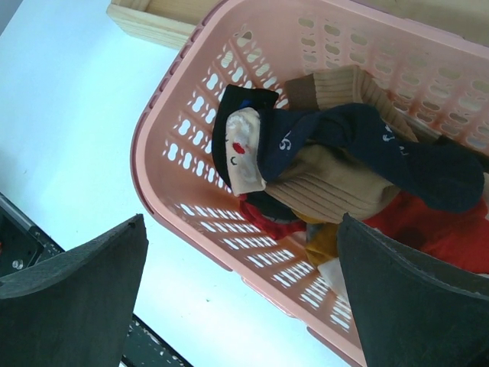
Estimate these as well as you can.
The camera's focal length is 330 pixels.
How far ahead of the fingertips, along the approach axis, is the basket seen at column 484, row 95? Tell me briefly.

About 10.0 centimeters along the axis.

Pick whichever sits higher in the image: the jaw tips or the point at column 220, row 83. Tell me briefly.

In the image, the point at column 220, row 83 appears higher than the jaw tips.

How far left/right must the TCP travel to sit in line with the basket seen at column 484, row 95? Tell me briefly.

Roughly 16.1 centimeters to the right.

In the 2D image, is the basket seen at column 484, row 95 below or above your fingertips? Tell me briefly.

In the 2D image, the basket seen at column 484, row 95 is above the fingertips.

